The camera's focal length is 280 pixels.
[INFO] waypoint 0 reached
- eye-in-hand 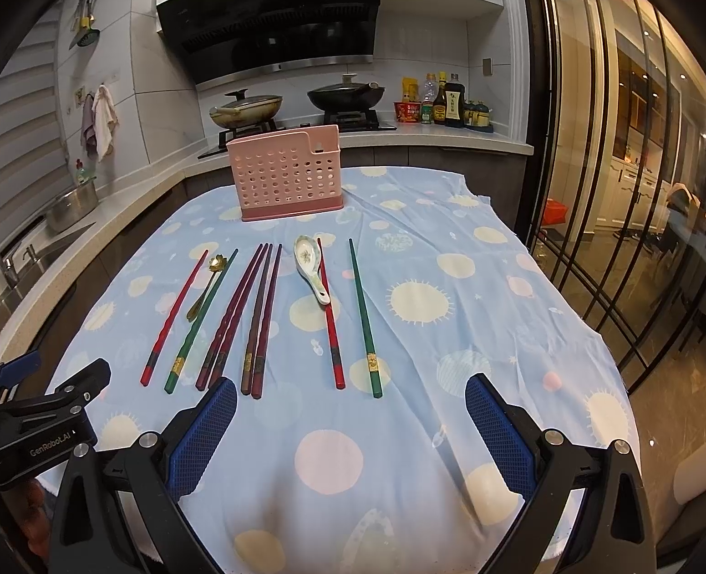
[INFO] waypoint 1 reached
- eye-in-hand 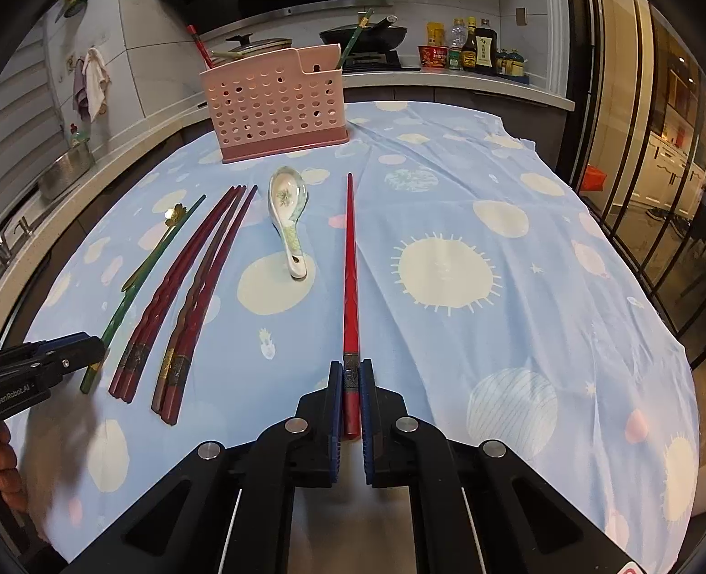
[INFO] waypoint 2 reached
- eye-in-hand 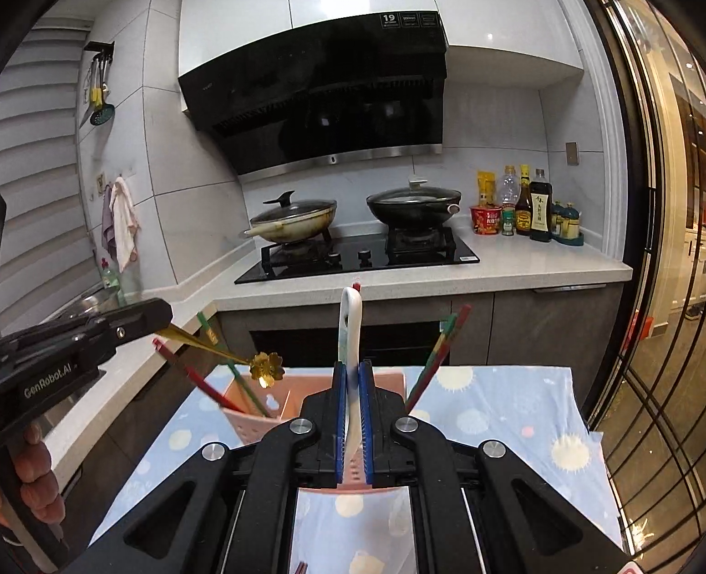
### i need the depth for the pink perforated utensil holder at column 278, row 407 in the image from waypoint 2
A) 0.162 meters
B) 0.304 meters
B) 0.304 meters

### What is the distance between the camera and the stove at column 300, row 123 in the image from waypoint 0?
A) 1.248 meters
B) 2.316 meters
A) 1.248 meters

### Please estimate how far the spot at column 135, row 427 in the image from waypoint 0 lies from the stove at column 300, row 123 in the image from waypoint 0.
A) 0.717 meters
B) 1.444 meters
B) 1.444 meters

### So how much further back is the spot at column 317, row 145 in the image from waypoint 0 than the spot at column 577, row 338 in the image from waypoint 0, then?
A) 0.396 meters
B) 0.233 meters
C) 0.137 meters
B) 0.233 meters

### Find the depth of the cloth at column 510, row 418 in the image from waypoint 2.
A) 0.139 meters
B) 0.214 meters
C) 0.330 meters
C) 0.330 meters

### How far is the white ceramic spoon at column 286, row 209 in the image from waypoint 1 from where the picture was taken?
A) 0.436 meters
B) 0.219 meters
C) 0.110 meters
B) 0.219 meters

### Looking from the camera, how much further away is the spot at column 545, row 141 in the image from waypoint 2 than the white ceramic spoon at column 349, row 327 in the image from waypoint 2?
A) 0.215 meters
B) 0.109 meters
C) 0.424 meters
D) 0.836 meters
D) 0.836 meters

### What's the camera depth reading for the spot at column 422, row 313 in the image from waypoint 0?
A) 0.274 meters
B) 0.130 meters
A) 0.274 meters

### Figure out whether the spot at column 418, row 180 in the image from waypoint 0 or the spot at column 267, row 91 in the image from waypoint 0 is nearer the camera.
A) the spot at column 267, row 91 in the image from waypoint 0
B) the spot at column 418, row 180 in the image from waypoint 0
B) the spot at column 418, row 180 in the image from waypoint 0

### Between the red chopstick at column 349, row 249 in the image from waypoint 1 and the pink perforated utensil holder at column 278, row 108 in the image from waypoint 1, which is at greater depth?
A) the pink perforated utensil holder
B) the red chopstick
A) the pink perforated utensil holder

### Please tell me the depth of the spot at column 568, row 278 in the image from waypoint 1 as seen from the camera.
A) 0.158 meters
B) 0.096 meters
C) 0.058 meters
A) 0.158 meters

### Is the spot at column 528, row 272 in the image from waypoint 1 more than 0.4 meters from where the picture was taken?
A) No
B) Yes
A) No

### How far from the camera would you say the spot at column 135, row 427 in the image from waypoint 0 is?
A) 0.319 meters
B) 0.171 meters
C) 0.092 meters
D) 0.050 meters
B) 0.171 meters

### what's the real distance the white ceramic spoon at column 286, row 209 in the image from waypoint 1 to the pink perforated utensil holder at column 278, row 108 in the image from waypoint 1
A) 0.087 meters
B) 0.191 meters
B) 0.191 meters

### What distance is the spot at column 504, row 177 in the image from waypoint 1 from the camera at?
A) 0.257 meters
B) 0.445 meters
A) 0.257 meters

